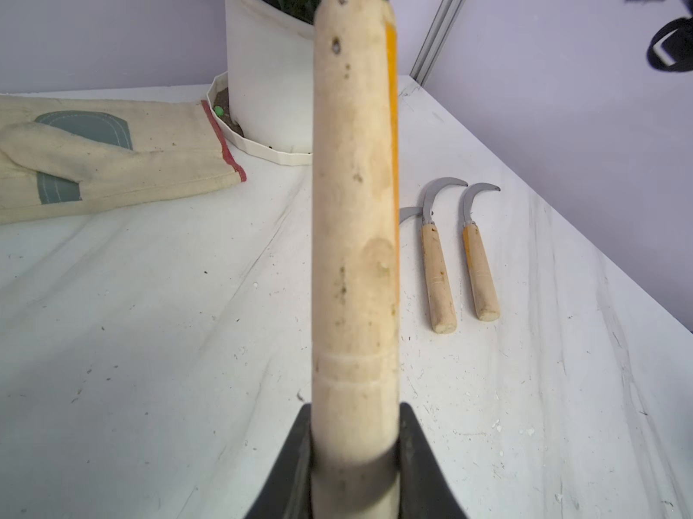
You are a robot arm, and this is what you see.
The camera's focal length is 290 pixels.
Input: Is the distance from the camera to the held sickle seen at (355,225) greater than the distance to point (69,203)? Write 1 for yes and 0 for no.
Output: 0
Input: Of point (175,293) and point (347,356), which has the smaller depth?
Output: Point (347,356) sits closer.
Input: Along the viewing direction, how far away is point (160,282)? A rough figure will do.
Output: Approximately 24 cm.
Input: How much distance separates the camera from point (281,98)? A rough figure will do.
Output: Its depth is about 29 cm.
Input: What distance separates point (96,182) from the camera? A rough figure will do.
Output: About 24 cm.
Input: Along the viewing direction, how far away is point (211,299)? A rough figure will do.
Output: Close to 24 cm.
